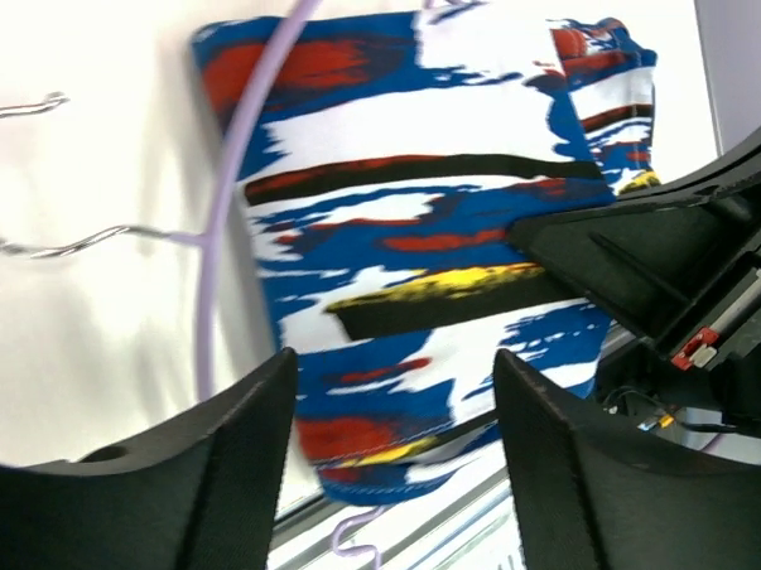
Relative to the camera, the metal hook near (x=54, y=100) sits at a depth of 0.208 m.
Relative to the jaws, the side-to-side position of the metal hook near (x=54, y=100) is 0.145 m left.
